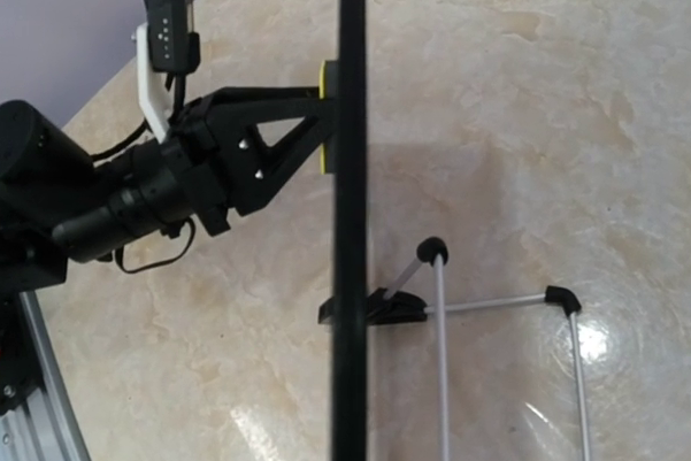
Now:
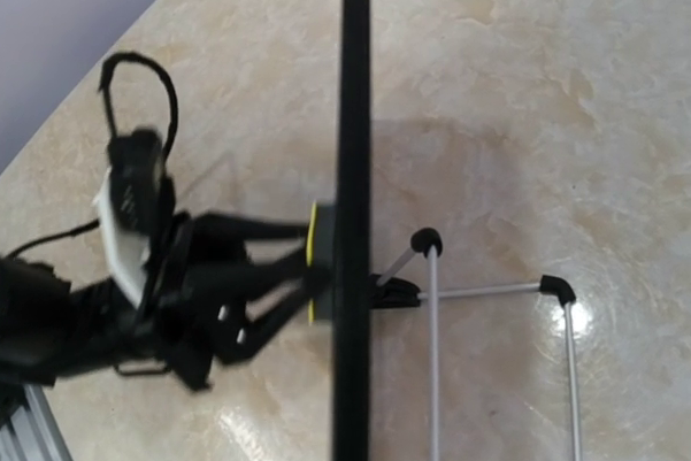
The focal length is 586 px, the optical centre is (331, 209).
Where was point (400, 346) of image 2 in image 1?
[424, 356]
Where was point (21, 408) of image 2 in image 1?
[38, 390]
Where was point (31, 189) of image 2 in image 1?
hidden
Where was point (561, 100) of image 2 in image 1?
[601, 121]
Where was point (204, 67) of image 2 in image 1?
[245, 64]
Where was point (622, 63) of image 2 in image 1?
[665, 88]
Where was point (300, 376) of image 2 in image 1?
[321, 379]
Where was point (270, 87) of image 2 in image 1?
hidden
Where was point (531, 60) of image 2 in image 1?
[574, 79]
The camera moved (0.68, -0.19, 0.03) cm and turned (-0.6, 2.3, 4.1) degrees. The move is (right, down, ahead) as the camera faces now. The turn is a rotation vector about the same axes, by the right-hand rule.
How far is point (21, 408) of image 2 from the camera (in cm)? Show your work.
Match in image 1: (38, 390)
Lens distortion: too large to triangulate
Estimated depth ~ 50.3 cm
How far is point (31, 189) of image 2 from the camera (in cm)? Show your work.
Match in image 1: hidden, so can't triangulate
Estimated depth ~ 61.3 cm
